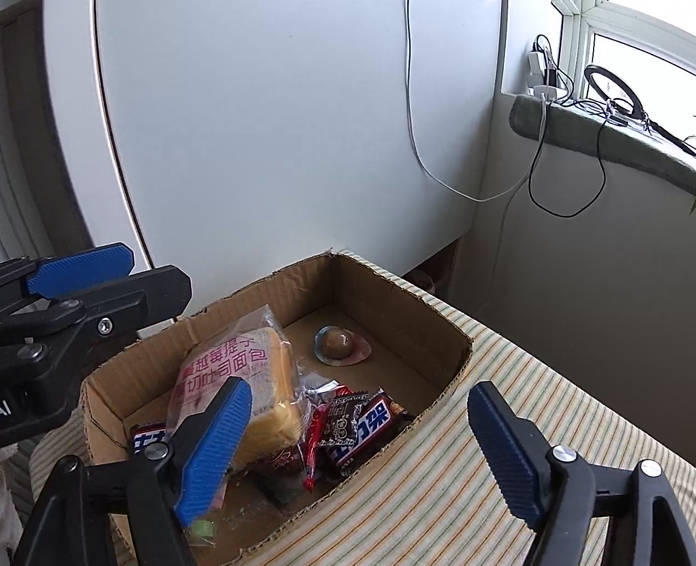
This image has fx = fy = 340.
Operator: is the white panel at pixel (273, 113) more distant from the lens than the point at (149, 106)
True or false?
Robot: True.
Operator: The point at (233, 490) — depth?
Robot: It's 19.0cm away.
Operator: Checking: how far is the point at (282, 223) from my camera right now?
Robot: Roughly 35.5cm from the viewpoint.
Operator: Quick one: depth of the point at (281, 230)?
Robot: 35.8cm, roughly.
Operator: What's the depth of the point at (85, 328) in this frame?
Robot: The camera is 7.5cm from the point at (85, 328).
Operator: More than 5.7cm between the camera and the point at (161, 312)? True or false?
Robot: True.
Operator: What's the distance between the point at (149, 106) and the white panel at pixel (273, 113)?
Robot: About 11.8cm, straight-line.
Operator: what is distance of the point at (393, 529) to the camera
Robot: Approximately 17.7cm.
